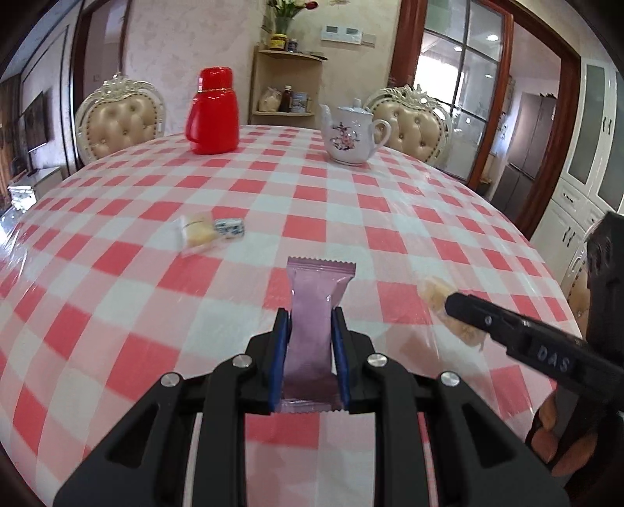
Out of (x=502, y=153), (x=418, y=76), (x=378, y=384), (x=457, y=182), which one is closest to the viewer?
(x=378, y=384)

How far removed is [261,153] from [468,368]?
61.3 centimetres

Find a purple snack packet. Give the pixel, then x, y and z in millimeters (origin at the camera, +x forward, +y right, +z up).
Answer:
[315,312], at (118, 2, -28)

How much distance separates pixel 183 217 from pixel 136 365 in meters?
0.193

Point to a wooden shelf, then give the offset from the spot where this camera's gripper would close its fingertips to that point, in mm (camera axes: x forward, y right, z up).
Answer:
[286,70], offset (952, -144, 1117)

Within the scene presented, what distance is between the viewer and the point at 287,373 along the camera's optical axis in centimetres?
10.0

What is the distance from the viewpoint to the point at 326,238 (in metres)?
0.304

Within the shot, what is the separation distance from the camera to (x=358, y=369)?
0.256ft

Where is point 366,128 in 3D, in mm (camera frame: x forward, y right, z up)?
(508, 133, 309)

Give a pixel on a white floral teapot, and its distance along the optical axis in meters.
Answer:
[351, 134], 0.510 meters

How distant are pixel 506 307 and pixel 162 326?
39.8 cm

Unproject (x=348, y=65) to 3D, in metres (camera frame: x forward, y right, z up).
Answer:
(1.094, 0.225, 1.146)

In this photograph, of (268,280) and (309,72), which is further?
(309,72)

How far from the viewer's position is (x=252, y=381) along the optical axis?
0.073m

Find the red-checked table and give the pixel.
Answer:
(351, 218)

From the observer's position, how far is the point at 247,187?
1.306 feet

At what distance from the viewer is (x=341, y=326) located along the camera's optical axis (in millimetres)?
104

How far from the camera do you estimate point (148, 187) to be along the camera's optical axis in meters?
0.371

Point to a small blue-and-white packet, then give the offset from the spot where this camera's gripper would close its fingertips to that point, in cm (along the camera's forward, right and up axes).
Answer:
[229,227], offset (14.0, -9.6, 6.9)

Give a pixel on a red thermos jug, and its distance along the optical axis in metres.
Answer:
[212, 113], 0.476 metres

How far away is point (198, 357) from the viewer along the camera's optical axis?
159 mm

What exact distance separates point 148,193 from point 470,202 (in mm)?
742

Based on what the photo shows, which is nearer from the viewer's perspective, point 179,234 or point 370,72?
point 179,234
